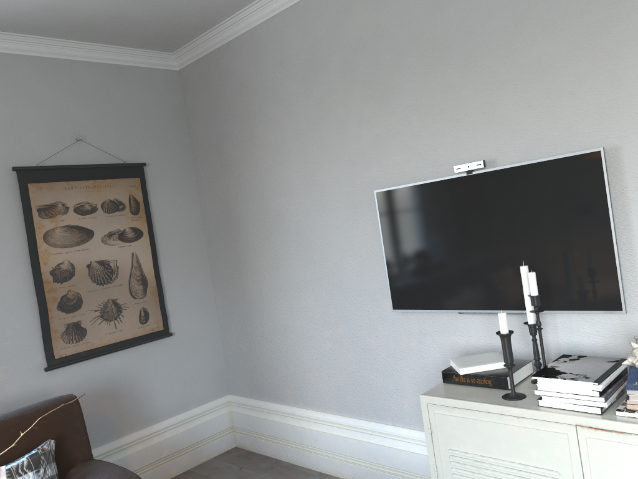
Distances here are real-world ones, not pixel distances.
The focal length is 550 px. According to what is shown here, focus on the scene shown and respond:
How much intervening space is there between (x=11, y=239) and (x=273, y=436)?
6.41ft

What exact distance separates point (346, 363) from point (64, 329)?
1609mm

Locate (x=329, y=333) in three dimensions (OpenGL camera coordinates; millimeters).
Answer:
(58, -552, -3133)

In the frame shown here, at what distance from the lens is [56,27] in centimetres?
305

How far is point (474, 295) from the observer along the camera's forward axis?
2.42m

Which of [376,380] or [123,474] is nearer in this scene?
[123,474]

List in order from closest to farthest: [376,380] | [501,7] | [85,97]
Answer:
[501,7]
[376,380]
[85,97]

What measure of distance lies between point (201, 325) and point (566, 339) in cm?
241

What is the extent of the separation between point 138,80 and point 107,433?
222cm

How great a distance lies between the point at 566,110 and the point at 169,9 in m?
2.13

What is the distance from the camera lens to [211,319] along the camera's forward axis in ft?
12.7

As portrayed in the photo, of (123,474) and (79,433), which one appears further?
(79,433)

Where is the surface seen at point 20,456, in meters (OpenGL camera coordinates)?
(-1.29, -0.95, -2.38)

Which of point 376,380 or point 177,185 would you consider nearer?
point 376,380

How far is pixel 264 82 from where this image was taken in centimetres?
325

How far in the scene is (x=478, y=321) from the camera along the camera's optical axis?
8.08 feet

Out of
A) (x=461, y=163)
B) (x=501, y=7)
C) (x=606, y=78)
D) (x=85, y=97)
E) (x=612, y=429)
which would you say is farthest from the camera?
(x=85, y=97)

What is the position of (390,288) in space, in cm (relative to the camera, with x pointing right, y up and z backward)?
(35, -26, -274)

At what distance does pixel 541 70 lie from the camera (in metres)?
2.14

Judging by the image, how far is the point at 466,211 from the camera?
2392 mm

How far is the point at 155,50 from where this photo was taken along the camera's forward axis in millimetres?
3643

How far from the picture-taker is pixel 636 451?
1.58 meters

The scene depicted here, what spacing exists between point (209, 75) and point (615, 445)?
3.05m
